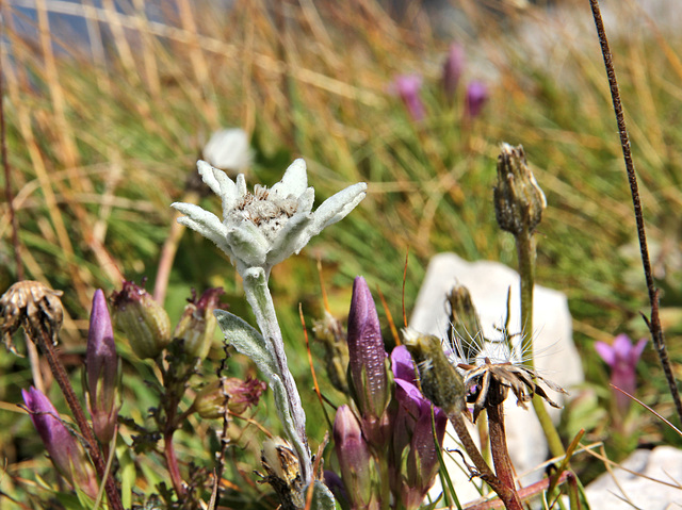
object width the purple gentian bud seen at (369, 363) (cm) = 0.6
estimated width of the white rock seen at (491, 319) (cm) = 4.0
the dried seed head seen at (503, 381) actual length (cm) = 1.5
